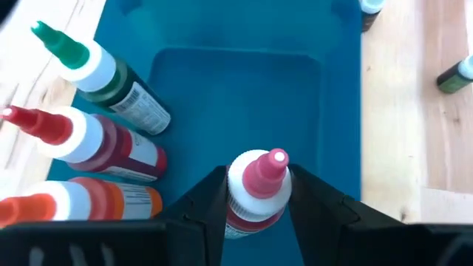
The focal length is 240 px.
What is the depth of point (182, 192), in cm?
20.3
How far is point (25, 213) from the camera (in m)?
0.097
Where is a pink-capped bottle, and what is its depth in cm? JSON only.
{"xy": [260, 188], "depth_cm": 8.7}
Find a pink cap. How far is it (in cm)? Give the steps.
Location: (264, 172)
Endpoints: (255, 160), (280, 185)
Apparent size = sqrt((280 - 255)^2 + (185 - 160)^2) = 35 px
True size ≈ 1.3 cm
Distance = focal length * true size / apparent size = 240 * 1.3 / 35 = 8.9 cm
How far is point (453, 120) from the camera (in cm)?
19.8
